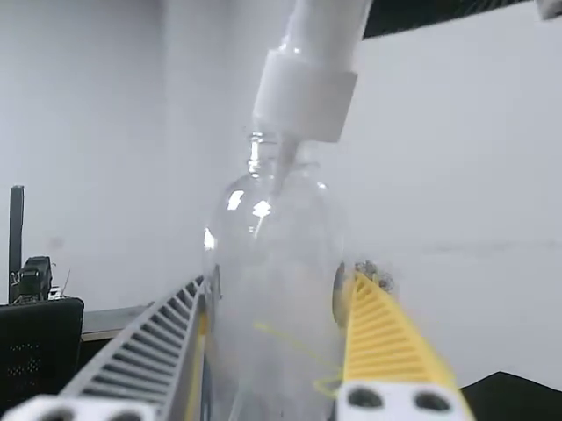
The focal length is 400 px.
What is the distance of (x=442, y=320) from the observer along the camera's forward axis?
3.686 ft

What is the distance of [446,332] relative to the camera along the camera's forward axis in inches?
43.87

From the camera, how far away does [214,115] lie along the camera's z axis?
2130 millimetres

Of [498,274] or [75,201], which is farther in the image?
[75,201]

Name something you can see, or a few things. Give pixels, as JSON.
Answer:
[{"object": "clear bottle", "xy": [273, 334]}]

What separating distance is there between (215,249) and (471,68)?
1.146 m

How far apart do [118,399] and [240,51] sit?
2.136 m

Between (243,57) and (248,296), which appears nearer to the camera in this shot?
(248,296)

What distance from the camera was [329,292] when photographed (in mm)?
129

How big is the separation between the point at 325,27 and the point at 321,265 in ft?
0.234

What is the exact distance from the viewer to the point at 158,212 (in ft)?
7.175

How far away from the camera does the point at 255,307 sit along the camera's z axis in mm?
128

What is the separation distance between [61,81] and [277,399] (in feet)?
7.505

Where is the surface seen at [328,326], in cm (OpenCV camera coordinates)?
(1.9, 3.9, 13.0)

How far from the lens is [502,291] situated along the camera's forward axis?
0.996m

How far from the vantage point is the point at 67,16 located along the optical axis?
6.659 feet

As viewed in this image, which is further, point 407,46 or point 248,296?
point 407,46

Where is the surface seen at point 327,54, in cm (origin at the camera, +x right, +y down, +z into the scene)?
(1.7, -4.4, 11.7)
